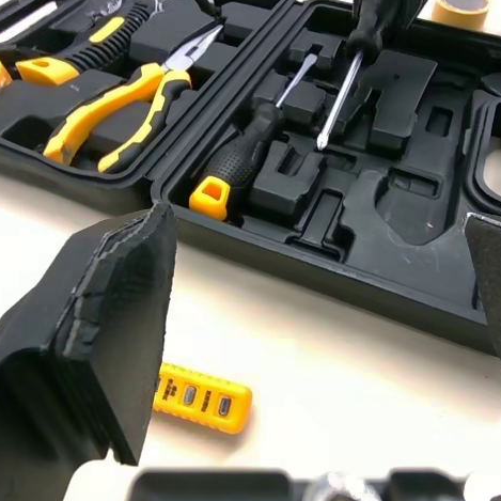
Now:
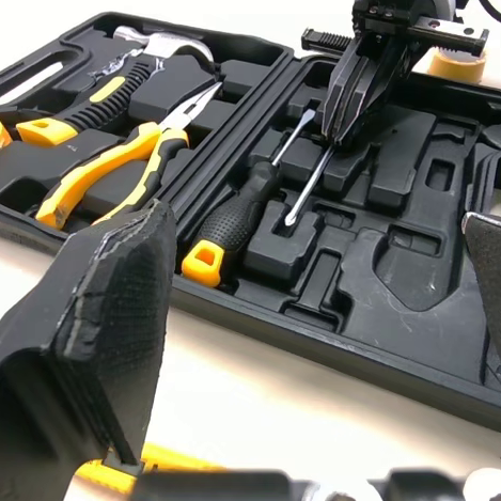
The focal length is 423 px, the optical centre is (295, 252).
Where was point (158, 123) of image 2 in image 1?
[160, 64]
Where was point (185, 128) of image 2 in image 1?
[187, 70]
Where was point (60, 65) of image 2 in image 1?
[55, 5]
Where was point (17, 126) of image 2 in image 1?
[17, 65]
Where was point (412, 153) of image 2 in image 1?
[413, 98]
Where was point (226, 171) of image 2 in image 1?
[230, 112]
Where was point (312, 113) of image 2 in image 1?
[314, 58]
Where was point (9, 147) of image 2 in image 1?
[10, 86]
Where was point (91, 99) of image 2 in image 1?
[91, 40]
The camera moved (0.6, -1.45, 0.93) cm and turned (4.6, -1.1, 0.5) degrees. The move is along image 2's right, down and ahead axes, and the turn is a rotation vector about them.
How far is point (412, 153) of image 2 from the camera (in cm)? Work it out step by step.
In image 1: (413, 98)
Lens distortion: small
With the camera's turn undone = (413, 98) rotated by (-4.6, 1.1, -0.5) degrees = (417, 134)
Shift in y = 134 - 153 = -19 px
Pixels from centre = 134 - 252 = -118 px
Depth = (focal length · move down - pixels from centre · move ahead) / shift = (423 · (-1.45) - (-118) · 0.93) / (-19) = (-613.35 - (-109.74)) / (-19) = -503.61 / (-19) = 26.5 cm
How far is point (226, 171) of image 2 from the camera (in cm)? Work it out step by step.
In image 1: (230, 112)
Lens distortion: small
With the camera's turn undone = (230, 112) rotated by (-4.6, 1.1, -0.5) degrees = (239, 150)
Shift in y = 150 - 171 = -21 px
Pixels from centre = 150 - 252 = -102 px
Depth = (focal length · move down - pixels from centre · move ahead) / shift = (423 · (-1.45) - (-102) · 0.93) / (-21) = (-613.35 - (-94.86)) / (-21) = -518.49 / (-21) = 24.7 cm
